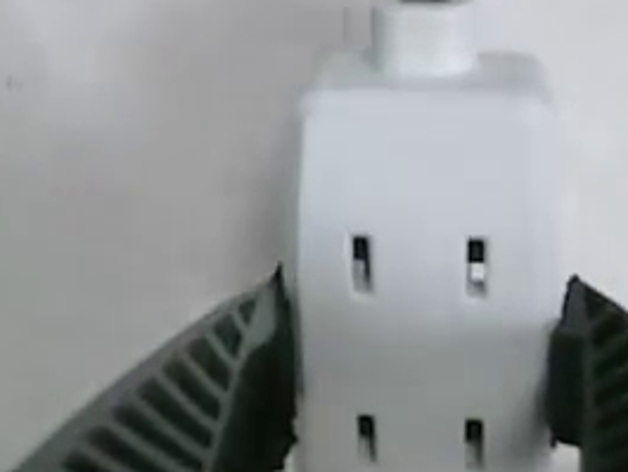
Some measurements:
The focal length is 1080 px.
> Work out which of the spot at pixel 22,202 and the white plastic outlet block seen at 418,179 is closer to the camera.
the white plastic outlet block seen at 418,179
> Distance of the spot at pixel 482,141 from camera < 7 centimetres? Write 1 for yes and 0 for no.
0
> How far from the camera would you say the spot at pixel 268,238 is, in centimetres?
15.3 centimetres
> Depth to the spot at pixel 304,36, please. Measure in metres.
0.141 metres
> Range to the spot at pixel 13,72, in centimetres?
14.9 centimetres
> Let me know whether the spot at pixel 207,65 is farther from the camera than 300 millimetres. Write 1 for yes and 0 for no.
0
